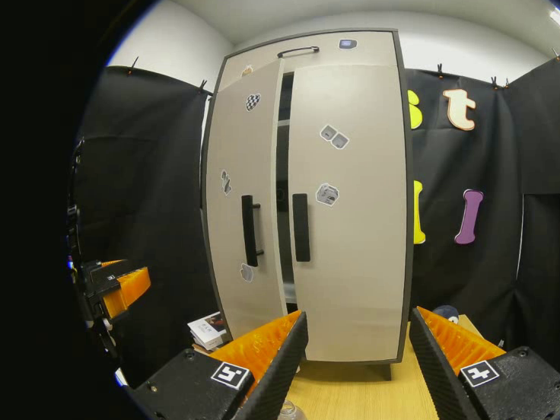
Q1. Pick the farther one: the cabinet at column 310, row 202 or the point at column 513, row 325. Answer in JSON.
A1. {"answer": "point at column 513, row 325"}

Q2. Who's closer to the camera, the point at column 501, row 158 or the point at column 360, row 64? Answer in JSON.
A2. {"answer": "point at column 360, row 64"}

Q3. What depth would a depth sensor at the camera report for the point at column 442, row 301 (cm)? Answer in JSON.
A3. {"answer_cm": 84.9}

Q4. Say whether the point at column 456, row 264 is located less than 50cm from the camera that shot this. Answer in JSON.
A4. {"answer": false}

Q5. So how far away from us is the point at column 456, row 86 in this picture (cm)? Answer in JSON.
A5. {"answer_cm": 73.8}

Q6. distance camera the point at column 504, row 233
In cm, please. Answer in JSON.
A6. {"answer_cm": 70.2}

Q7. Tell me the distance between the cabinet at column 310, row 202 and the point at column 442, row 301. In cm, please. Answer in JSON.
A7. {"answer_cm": 98.6}

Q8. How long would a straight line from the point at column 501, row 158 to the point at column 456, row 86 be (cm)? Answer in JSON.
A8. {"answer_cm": 50.3}

